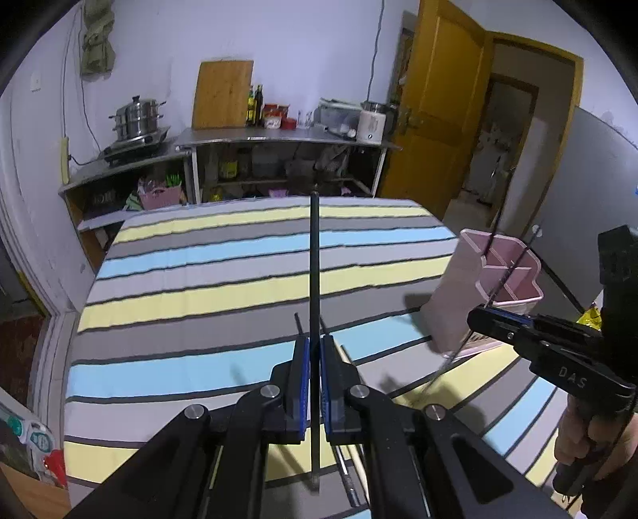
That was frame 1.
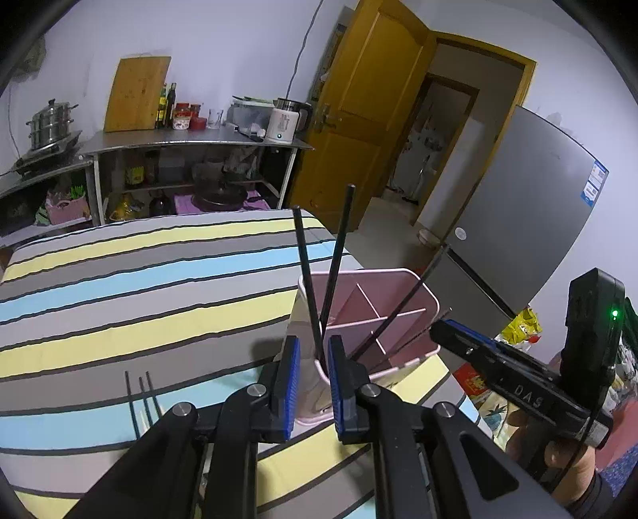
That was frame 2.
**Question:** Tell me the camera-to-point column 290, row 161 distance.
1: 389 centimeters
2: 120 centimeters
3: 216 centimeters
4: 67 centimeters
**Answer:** 2

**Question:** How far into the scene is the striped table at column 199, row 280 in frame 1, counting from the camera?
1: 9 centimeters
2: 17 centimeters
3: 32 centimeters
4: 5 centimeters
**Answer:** 3

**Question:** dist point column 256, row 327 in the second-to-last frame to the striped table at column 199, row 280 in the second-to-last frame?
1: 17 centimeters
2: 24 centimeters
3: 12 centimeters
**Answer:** 3

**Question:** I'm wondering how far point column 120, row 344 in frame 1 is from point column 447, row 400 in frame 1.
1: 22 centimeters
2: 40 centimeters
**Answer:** 2

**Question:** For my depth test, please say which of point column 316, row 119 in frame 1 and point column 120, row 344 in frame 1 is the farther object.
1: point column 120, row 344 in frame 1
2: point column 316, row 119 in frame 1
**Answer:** 2

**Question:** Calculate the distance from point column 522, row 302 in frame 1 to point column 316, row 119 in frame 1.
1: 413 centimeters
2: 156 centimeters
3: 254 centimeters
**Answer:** 2

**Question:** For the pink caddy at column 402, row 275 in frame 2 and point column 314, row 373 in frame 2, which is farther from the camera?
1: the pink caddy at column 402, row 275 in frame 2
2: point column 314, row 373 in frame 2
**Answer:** 1

